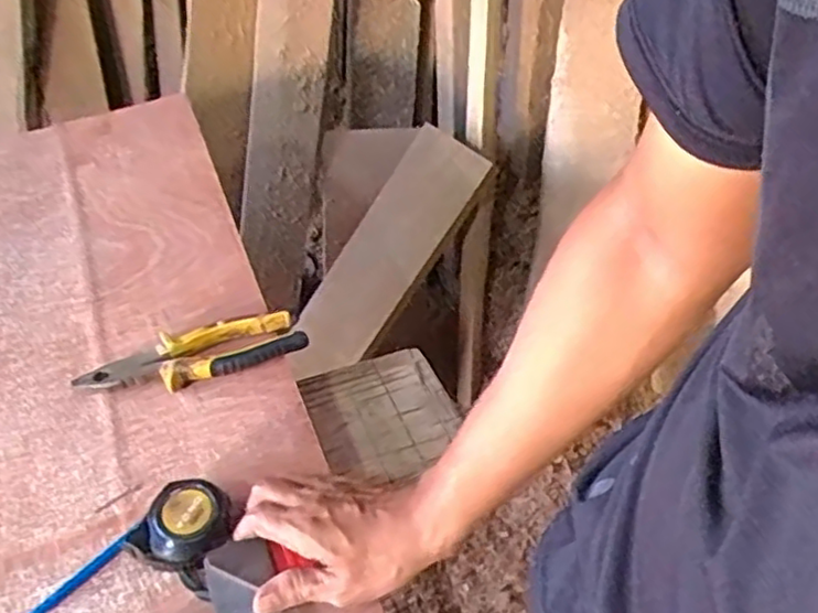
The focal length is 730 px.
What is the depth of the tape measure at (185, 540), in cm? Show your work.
Edge pixels: (212, 482), (156, 570)
Real size across the line of sight ≈ 7.6 cm
Apparent size = sqrt((212 - 156)^2 + (570 - 482)^2) = 104 px
Distance = focal length * real size / apparent size = 730 * 7.6 / 104 = 53.3 cm
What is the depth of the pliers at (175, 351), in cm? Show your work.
Edge pixels: (75, 388), (295, 319)
Real size across the line of sight ≈ 21.0 cm
Apparent size = sqrt((295 - 75)^2 + (388 - 319)^2) = 231 px
Distance = focal length * real size / apparent size = 730 * 21.0 / 231 = 66.4 cm
